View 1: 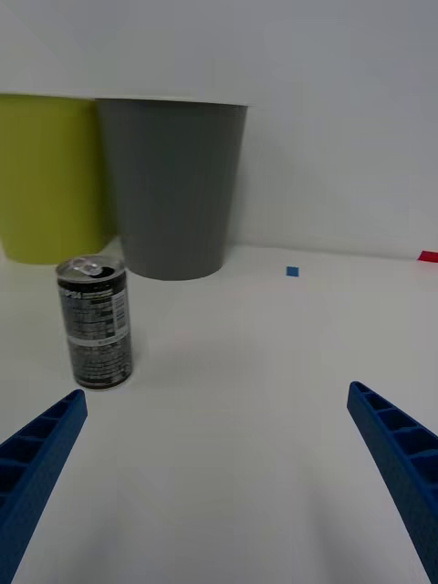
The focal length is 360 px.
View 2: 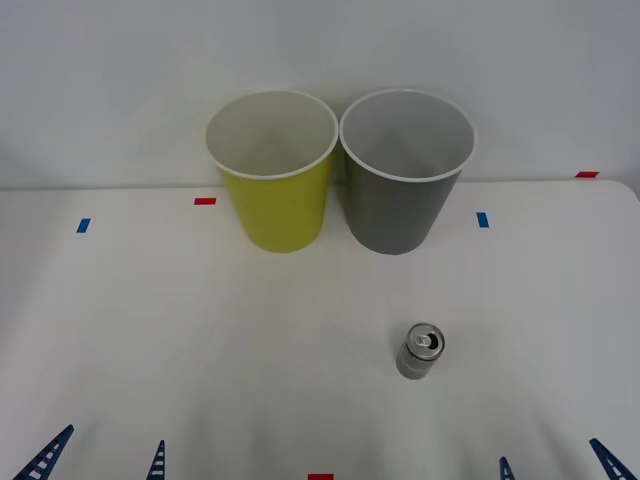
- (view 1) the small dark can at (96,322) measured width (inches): 2.0
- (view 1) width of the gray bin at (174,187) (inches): 6.5
